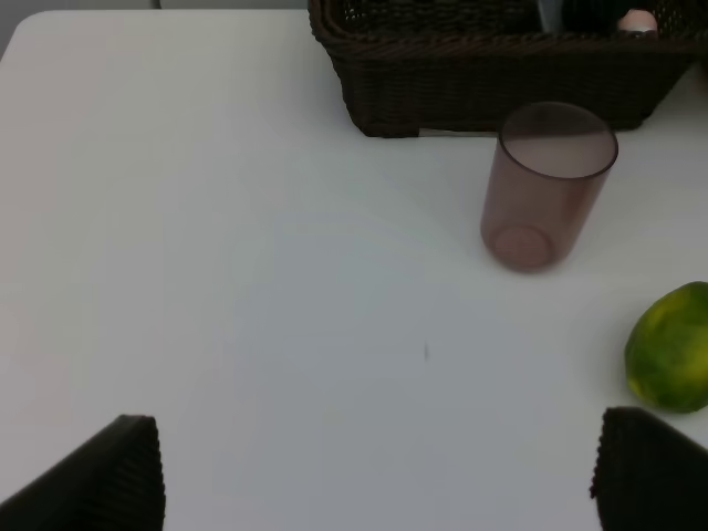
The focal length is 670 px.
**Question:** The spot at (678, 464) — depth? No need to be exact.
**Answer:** It's about 10 centimetres away.

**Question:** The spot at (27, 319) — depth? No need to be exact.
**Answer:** It's about 41 centimetres away.

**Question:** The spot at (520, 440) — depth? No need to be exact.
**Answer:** It's about 37 centimetres away.

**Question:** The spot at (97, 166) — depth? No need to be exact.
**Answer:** It's about 50 centimetres away.

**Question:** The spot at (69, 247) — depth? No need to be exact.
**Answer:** It's about 45 centimetres away.

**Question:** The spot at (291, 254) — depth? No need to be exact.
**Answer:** It's about 45 centimetres away.

